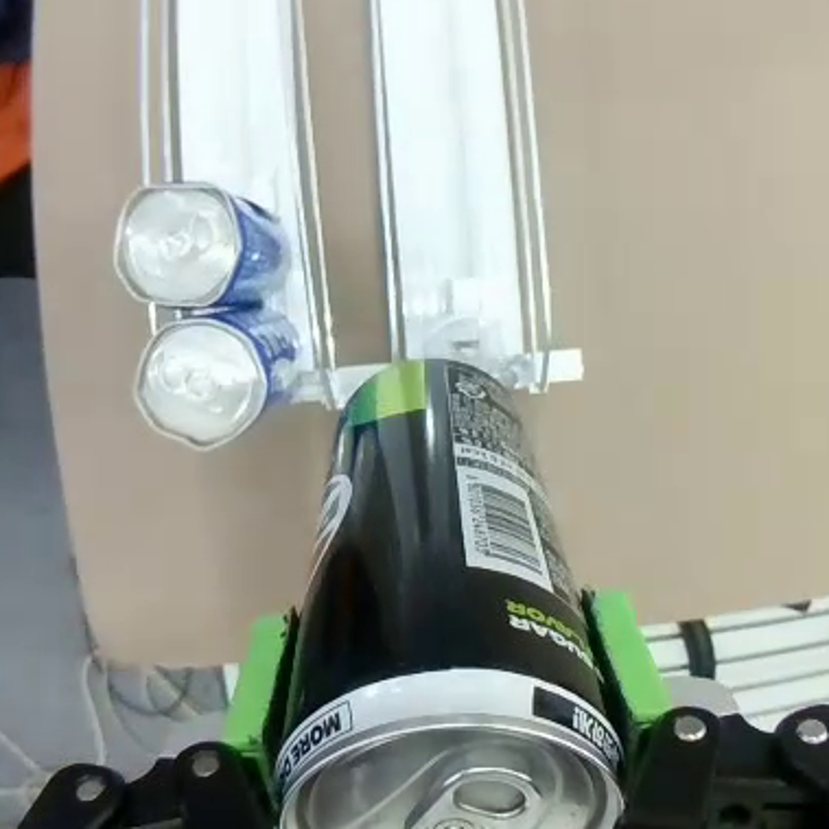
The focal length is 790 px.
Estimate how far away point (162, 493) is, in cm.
44.6
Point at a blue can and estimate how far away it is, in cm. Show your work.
Pixel: (213, 370)
Edges: (216, 313), (216, 445)
Size in pixels = 445 - 313 = 132 px
Real size: about 5.0 cm
Distance from the camera = focal length * real size / size in pixels = 790 * 5.0 / 132 = 29.9 cm
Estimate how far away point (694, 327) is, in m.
0.441
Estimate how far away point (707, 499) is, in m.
0.458
